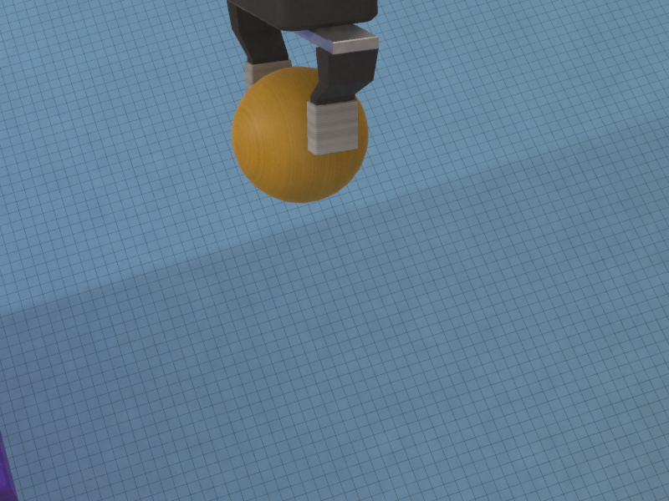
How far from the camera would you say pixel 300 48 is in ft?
6.08

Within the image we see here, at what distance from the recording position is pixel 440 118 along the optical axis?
1.80 meters

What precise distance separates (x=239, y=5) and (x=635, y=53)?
1.20 m

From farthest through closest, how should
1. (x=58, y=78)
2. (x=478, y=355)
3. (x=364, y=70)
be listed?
(x=58, y=78), (x=478, y=355), (x=364, y=70)

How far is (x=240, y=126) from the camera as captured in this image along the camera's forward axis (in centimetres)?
74.4

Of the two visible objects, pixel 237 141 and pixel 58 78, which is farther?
pixel 58 78

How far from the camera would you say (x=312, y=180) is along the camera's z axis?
0.74 m

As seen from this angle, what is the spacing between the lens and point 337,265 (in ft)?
5.60

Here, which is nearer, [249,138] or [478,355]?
[249,138]

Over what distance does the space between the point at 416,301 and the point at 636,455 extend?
294 millimetres

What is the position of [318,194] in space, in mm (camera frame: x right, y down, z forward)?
(-8, -28, 750)

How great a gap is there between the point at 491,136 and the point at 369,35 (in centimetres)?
111.5

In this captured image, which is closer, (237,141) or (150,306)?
(237,141)

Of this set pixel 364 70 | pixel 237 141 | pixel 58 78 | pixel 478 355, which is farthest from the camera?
pixel 58 78

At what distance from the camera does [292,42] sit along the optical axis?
185.6cm

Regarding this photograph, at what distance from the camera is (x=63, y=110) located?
71.14 inches

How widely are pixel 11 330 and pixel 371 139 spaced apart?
475mm

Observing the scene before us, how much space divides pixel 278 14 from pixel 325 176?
89 millimetres

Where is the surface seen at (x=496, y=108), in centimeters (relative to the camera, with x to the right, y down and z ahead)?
(19.5, -17.2, 180.9)

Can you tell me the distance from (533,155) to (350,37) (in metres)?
1.12

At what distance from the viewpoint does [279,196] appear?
2.471ft

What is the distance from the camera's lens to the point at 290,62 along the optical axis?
785mm

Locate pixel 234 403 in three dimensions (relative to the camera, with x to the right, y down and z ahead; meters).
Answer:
(-0.108, 0.166, 1.626)
